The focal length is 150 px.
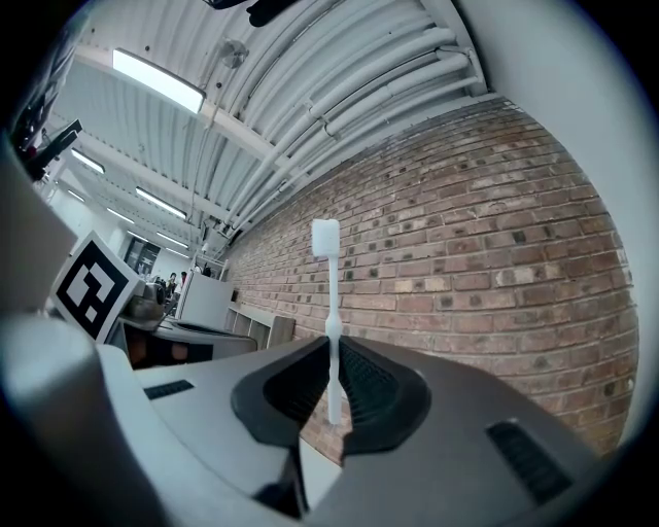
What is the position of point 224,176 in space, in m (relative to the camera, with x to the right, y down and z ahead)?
(-1.532, -1.231, 1.786)

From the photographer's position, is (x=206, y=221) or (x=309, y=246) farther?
(x=206, y=221)

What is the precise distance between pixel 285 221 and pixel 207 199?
2.207 metres

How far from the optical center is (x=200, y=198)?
7.047ft

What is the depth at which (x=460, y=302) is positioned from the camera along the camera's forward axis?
36.5cm

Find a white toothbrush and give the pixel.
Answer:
[331, 308]

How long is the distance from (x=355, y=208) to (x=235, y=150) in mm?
1717

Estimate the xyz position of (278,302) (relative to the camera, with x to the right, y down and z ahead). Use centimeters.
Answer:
(-36.0, 25.3, 97.9)

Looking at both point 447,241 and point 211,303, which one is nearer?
point 447,241

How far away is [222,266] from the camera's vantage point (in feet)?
8.365

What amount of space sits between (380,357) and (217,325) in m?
1.904

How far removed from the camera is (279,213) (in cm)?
162.9

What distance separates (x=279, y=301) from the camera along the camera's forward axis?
971 millimetres

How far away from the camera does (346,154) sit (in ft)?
3.550

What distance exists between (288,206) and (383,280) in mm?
1319

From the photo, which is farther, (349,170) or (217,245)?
(217,245)

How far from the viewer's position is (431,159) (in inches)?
23.02

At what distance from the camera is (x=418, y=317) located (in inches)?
16.94
